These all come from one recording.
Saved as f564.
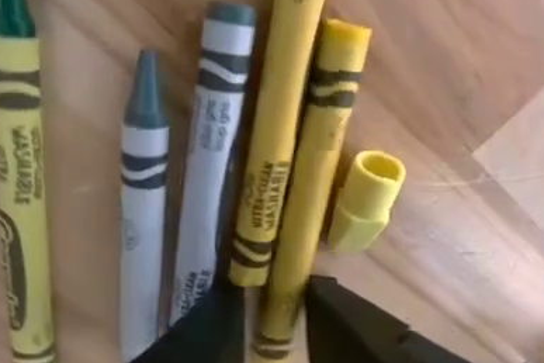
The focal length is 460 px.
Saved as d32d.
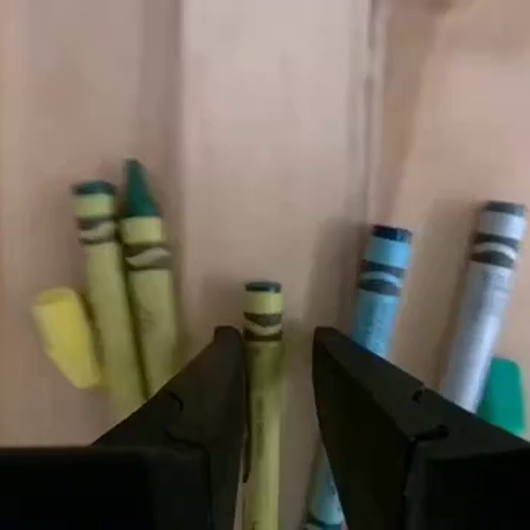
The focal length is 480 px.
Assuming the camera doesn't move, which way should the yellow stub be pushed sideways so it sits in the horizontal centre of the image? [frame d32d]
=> Right
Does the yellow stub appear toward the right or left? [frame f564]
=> Right
